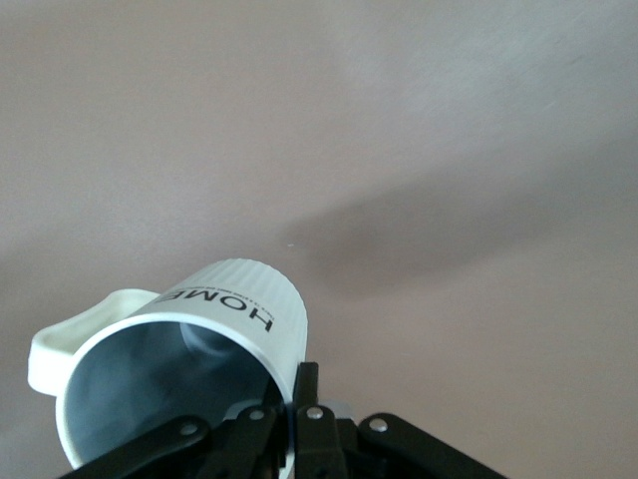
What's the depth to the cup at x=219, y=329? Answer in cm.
roughly 12.8 cm
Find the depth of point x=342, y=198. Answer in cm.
roughly 31.3 cm
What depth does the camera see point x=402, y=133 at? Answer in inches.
roughly 11.8 in
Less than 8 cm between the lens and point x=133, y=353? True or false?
false
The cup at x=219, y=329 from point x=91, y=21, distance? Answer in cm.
roughly 31.3 cm
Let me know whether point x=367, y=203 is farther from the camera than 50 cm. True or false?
false
